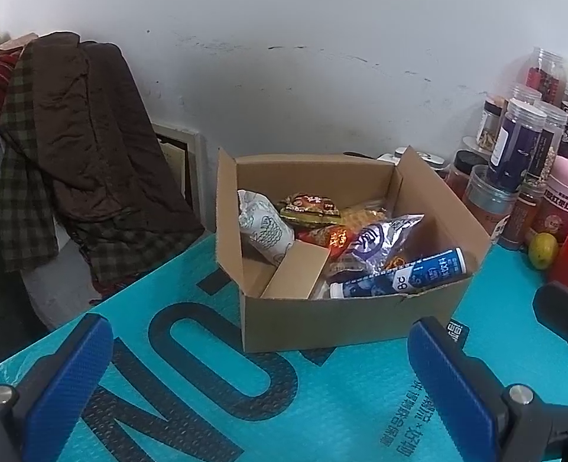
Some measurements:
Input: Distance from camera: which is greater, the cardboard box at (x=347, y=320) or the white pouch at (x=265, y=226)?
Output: the white pouch
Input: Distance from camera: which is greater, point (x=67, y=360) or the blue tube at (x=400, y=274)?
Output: the blue tube at (x=400, y=274)
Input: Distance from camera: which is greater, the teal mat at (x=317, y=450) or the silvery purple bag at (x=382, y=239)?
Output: the silvery purple bag
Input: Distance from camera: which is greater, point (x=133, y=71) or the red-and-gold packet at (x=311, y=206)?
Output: point (x=133, y=71)
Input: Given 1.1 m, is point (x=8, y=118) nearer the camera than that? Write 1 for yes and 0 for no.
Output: 1
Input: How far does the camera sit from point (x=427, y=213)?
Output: Roughly 43.0 cm.
